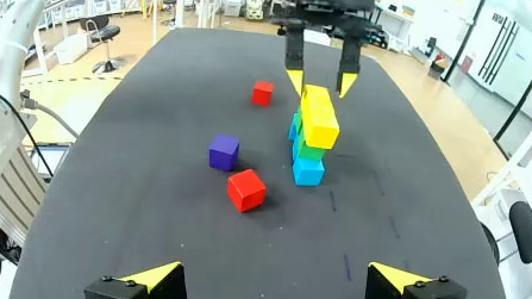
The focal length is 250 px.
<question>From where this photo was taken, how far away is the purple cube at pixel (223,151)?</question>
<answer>approx. 11.3 inches</answer>
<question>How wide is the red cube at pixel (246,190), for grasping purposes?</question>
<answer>approx. 1.5 inches</answer>
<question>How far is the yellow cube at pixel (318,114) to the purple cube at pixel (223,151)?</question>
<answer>approx. 4.6 inches</answer>
